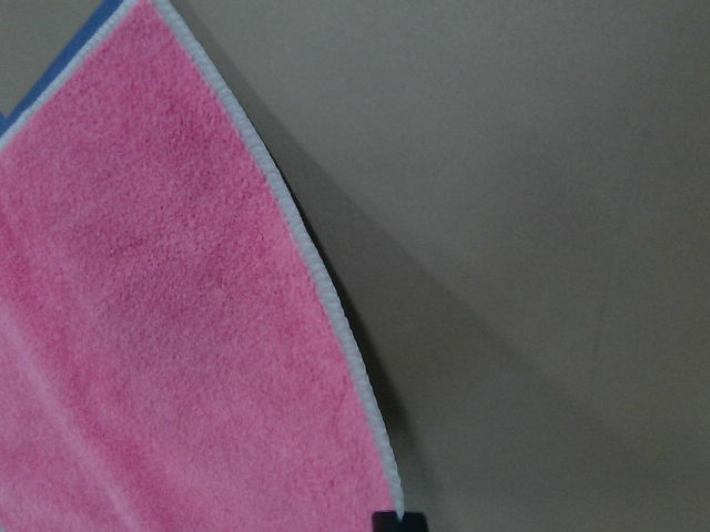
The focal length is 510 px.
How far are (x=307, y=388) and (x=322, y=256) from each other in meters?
0.051

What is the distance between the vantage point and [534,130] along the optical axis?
0.177 metres

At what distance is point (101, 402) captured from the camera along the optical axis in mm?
227

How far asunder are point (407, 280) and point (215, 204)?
81mm

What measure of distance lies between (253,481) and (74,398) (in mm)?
95

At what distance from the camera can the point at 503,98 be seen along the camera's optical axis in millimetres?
179

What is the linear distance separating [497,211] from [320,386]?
0.301ft

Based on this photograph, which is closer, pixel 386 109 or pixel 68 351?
pixel 386 109

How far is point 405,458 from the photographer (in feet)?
0.659

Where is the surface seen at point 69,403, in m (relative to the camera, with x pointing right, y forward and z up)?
(-0.131, 0.234, -0.064)

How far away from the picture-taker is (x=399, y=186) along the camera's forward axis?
0.633 feet

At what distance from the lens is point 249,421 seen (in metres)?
0.202

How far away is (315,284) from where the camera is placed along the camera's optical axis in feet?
0.637

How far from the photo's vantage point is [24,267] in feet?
0.756

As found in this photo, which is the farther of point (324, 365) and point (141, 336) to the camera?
point (141, 336)

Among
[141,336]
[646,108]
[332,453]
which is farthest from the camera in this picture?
[141,336]

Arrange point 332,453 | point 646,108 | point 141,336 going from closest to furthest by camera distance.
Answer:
point 646,108 < point 332,453 < point 141,336

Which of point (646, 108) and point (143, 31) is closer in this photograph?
point (646, 108)

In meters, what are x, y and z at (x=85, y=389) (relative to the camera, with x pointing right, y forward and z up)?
(-0.120, 0.229, -0.056)

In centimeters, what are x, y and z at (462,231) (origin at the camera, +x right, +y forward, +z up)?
(3.9, 18.8, 1.2)

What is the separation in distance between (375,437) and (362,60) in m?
0.139

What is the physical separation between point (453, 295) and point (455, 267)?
0.034 ft

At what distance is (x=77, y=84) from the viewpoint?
0.705 ft
